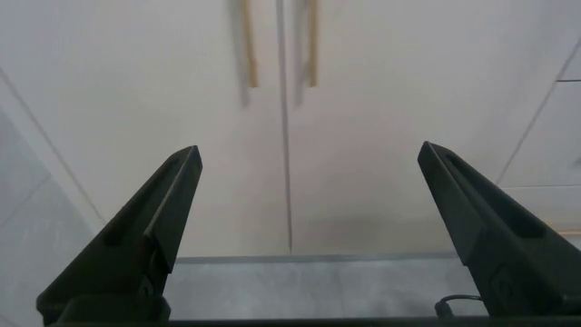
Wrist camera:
the double cabinet doors at (282, 136) observed depth: 0.454 m
the surface at (356, 27) observed depth: 0.347 m
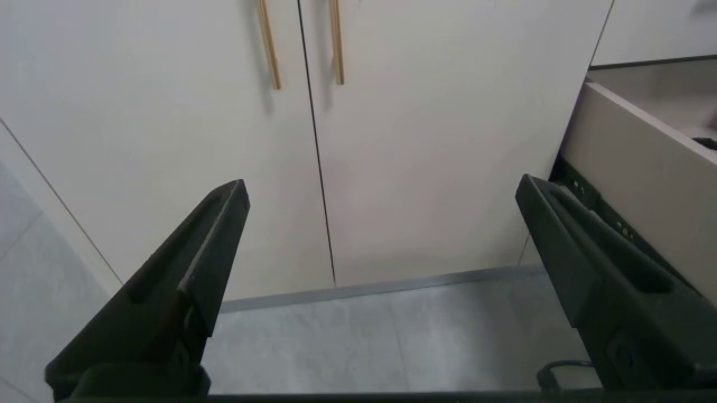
the cupboard doors at (427, 134) observed depth: 0.531 m
the surface at (545, 39) observed depth: 0.459 m
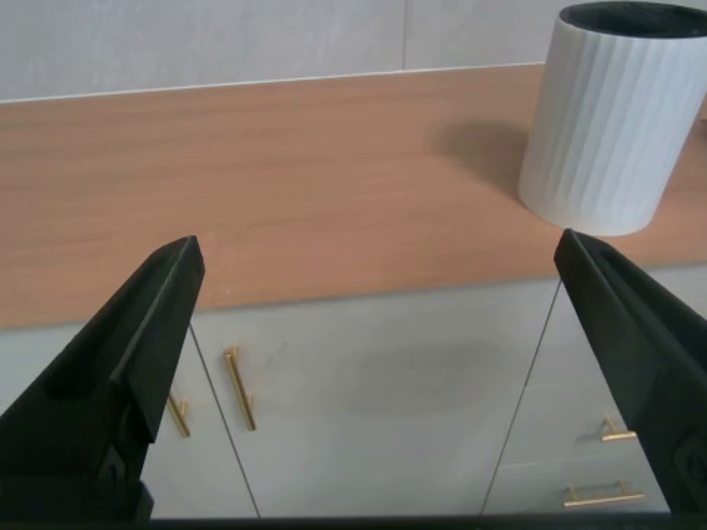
the holder at (628, 118) observed depth: 0.403 m
the surface at (441, 196) observed depth: 0.559 m
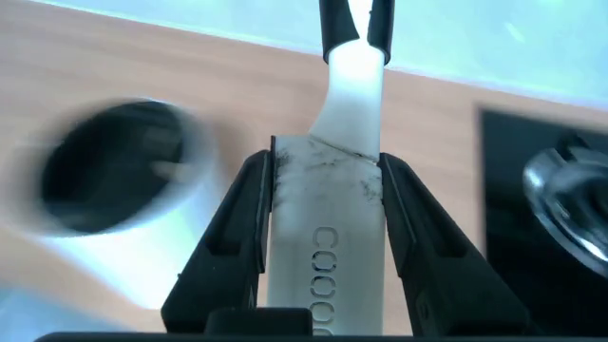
the round burner at (570, 191) observed depth: 0.444 m
the wooden bench at (237, 85) observed depth: 0.656 m
